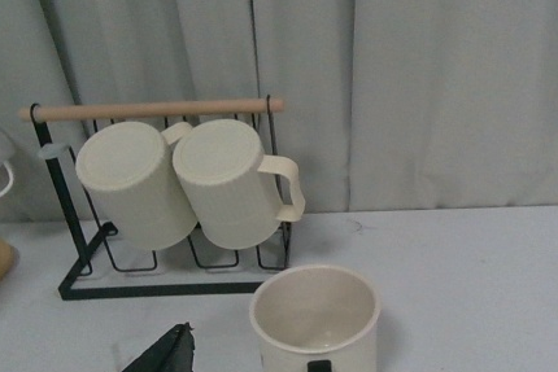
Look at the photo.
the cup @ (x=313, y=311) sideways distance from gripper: 33mm to the left
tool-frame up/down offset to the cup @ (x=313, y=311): 220mm down
